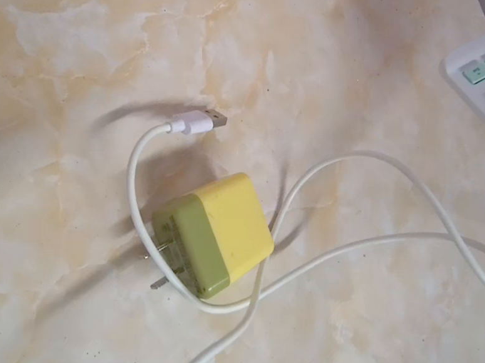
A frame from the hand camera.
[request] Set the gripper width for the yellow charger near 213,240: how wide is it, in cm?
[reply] Maybe 5.0 cm.
